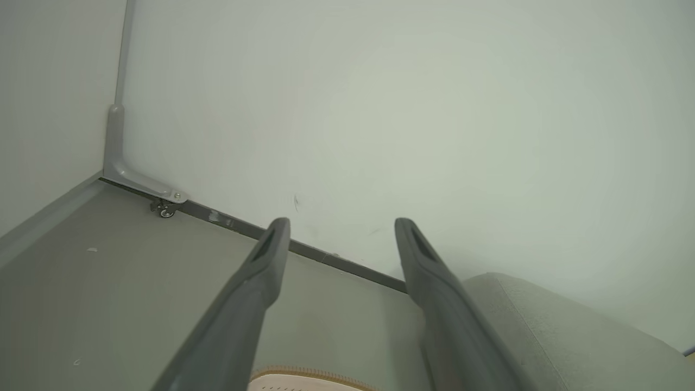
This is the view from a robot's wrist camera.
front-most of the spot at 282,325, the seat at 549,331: The seat at 549,331.
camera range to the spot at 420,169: 72.7 centimeters.
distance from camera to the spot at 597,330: 60.4 centimeters.
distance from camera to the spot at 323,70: 60.4 centimeters.
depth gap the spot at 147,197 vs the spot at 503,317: 15.7 centimeters.
